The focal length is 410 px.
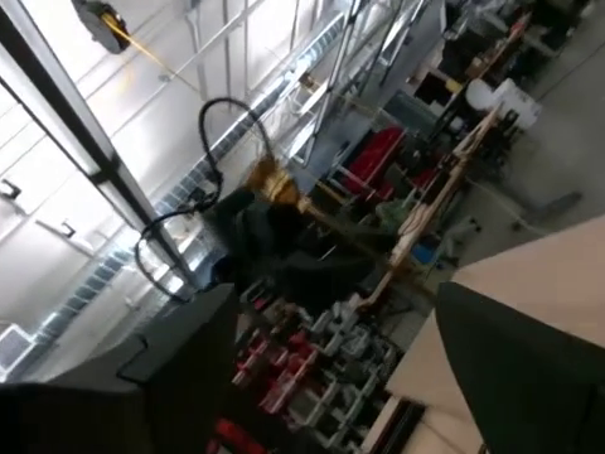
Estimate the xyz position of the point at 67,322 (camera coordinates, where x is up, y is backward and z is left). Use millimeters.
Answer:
(-862, -3634, 2131)

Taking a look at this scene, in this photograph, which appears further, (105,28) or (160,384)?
(105,28)

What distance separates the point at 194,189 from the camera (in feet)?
13.491

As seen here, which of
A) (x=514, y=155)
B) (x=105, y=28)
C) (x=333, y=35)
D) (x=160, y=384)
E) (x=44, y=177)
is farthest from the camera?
(x=333, y=35)

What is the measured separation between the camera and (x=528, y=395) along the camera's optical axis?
0.229 ft

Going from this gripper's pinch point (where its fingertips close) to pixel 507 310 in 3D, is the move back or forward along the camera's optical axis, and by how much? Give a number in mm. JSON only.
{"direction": "back", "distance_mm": 25}

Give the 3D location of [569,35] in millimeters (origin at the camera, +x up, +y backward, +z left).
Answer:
(2186, -4683, -3051)

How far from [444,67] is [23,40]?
4246 millimetres

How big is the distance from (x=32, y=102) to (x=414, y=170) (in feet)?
10.703

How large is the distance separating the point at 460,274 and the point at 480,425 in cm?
49.8

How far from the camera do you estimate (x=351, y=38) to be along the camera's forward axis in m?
4.717

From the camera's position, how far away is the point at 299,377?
7.439ft

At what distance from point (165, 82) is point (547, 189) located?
3051 mm

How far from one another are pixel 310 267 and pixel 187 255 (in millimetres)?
4036

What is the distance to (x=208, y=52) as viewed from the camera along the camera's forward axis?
339.8cm

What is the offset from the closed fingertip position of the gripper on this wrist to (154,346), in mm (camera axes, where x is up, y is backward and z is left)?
(-1, 40, 34)

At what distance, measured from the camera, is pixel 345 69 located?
15.691ft

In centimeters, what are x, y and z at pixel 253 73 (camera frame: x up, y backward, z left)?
(158.5, -421.9, 50.4)

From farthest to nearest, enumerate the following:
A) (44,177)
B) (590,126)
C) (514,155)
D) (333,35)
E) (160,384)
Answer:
(333,35) → (514,155) → (590,126) → (44,177) → (160,384)

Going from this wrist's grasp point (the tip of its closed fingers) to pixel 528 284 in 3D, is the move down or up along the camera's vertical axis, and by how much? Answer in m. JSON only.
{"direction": "down", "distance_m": 0.033}

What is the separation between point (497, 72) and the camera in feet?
15.047

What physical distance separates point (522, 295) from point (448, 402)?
117 mm

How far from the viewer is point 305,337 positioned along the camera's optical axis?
7.753 feet

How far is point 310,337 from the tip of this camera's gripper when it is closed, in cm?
232.3

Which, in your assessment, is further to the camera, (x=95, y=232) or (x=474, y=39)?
(x=474, y=39)

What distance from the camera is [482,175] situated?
3.026 meters

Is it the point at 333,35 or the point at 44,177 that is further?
the point at 333,35
